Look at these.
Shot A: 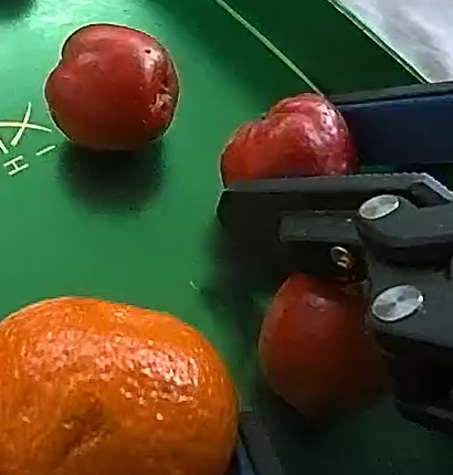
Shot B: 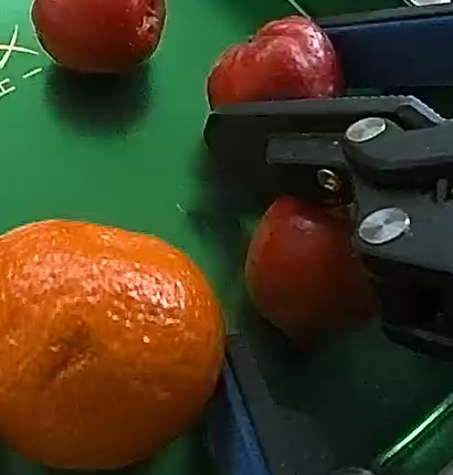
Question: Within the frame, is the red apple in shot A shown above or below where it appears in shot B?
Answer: Below.

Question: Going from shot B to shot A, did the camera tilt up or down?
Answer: Up.

